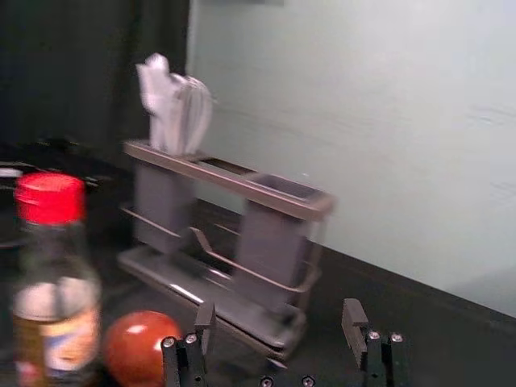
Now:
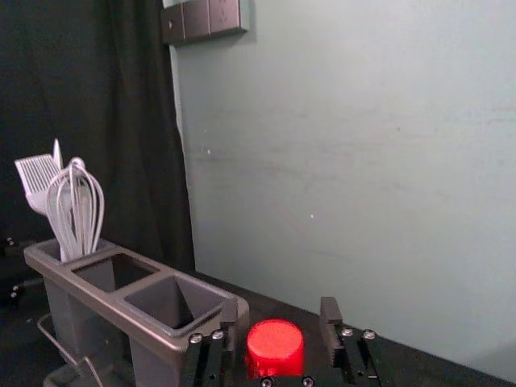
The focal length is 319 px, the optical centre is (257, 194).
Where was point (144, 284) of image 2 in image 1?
[256, 176]
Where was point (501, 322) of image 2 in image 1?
[440, 275]
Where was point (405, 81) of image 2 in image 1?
[410, 71]
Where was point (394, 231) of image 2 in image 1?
[374, 196]
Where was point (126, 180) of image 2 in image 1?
[130, 113]
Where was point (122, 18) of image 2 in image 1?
out of view
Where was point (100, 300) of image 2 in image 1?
[231, 180]
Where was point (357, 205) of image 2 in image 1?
[348, 170]
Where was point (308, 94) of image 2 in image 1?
[324, 65]
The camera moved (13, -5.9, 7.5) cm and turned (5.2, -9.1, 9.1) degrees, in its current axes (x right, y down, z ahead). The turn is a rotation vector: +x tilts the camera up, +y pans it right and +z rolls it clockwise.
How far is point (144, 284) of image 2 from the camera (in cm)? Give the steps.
Same point in image 1: (256, 176)
Lens distortion: small
With the camera's turn undone = (256, 176) rotated by (-5.2, 9.1, -9.1) degrees = (306, 201)
Disparity in x = 306 - 144 = 162 px
Pixels from centre = 306 - 257 = 49 px
Depth = (focal length · move right - pixels from centre · move ahead) / disparity = (319 · 13 - 49 · 7.5) / 162 = (4147 - 367.5) / 162 = 3779.5 / 162 = 23.3 cm
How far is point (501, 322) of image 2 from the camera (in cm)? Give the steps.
Same point in image 1: (440, 275)
Lens distortion: small
With the camera's turn undone = (440, 275) rotated by (-5.2, 9.1, -9.1) degrees = (536, 279)
Disparity in y = 279 - 322 = -43 px
Pixels from centre = 279 - 194 = 85 px
Depth = (focal length · move down - pixels from centre · move ahead) / disparity = (319 · (-5.9) - 85 · 7.5) / (-43) = (-1882.1 - 637.5) / (-43) = -2519.6 / (-43) = 58.6 cm
